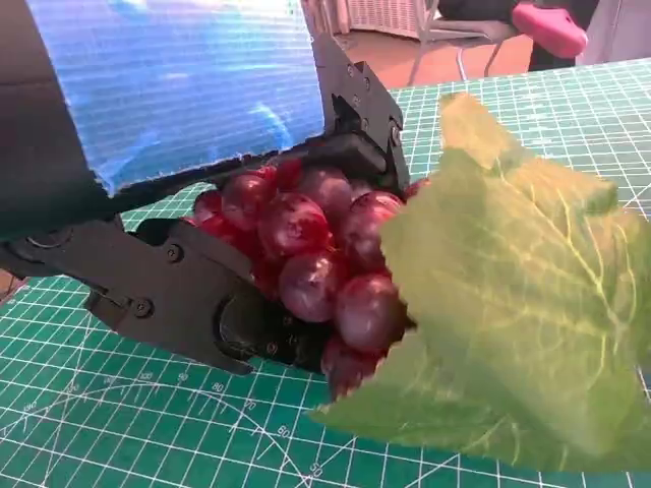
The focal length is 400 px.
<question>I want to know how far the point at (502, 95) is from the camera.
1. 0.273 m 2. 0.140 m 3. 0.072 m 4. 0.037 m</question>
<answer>1</answer>
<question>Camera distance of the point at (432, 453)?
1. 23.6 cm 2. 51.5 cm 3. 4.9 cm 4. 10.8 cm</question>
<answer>4</answer>
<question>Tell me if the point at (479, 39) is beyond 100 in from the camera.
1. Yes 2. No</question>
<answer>2</answer>
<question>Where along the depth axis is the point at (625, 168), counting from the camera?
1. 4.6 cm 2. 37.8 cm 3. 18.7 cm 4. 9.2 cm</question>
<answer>3</answer>
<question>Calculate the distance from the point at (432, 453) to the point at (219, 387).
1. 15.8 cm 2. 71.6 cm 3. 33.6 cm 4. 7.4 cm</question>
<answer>4</answer>
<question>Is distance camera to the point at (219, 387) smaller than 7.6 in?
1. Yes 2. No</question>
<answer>1</answer>
